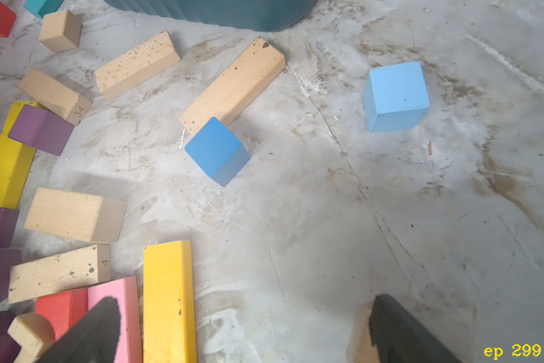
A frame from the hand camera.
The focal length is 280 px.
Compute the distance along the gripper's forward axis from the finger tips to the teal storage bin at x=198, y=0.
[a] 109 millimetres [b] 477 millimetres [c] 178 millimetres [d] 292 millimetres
[c]
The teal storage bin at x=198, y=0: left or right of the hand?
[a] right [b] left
[b]
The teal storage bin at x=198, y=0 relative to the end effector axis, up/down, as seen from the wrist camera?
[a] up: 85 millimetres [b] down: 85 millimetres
[a]
